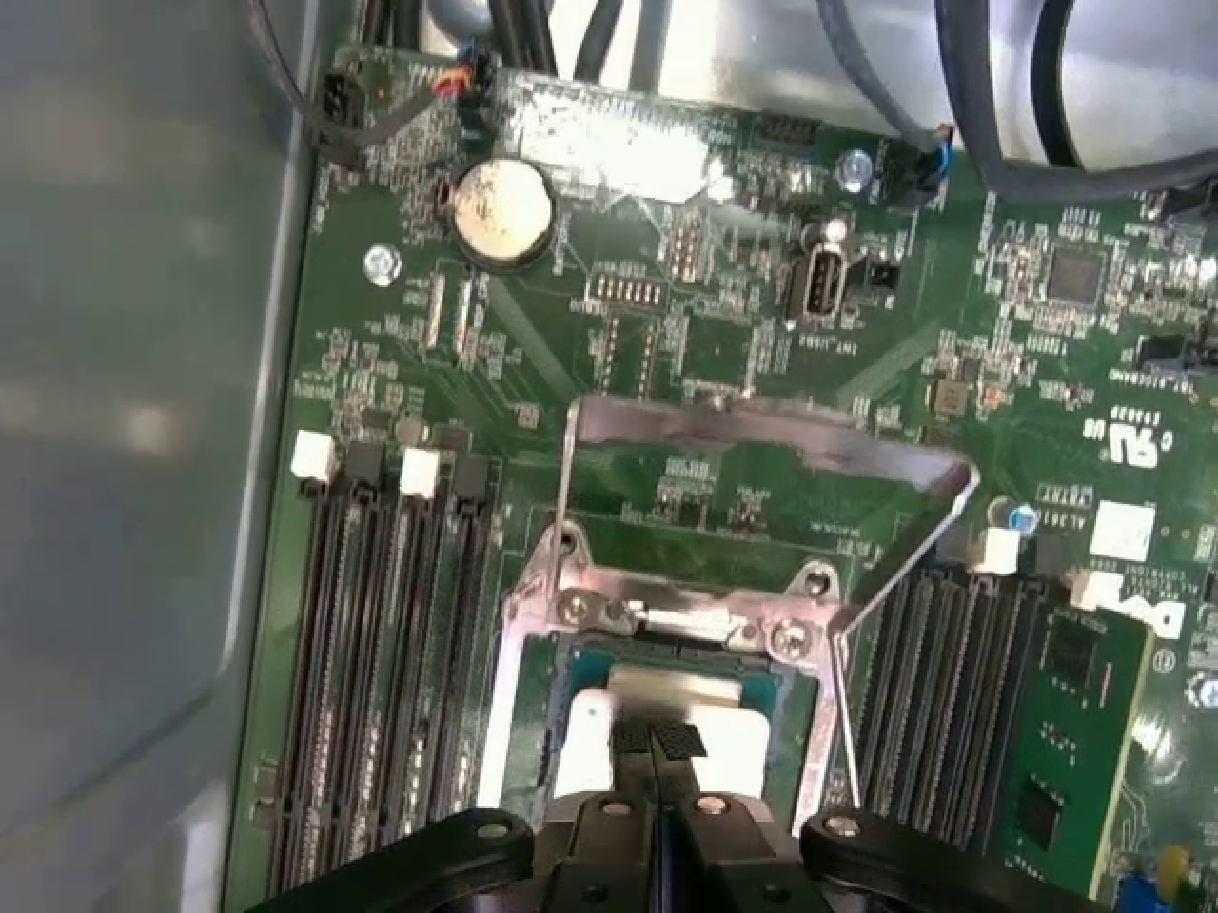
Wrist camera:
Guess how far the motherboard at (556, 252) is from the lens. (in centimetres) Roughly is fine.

Close to 16 cm.

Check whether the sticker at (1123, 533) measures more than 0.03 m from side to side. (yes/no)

No

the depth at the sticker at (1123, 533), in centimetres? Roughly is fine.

The depth is 17 cm.

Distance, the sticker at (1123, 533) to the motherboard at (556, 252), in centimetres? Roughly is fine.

~14 cm

